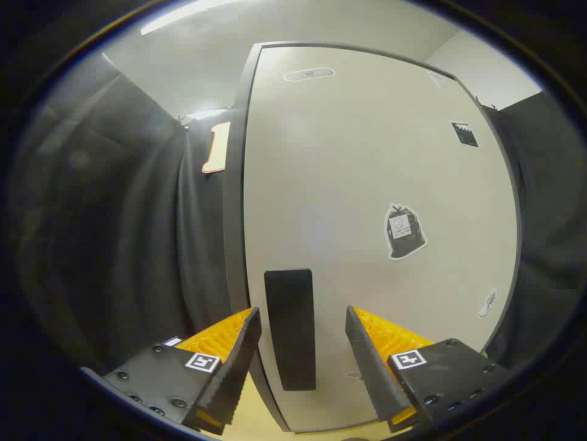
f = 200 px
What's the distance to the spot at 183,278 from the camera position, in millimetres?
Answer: Somewhere near 732 millimetres.
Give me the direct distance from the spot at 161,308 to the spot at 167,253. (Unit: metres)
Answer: Looks like 0.259 metres.
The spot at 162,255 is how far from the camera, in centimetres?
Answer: About 68.0 centimetres.
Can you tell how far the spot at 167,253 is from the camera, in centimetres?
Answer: Approximately 70.3 centimetres.
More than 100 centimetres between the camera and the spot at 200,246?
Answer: No
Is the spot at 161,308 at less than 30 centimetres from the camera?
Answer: No
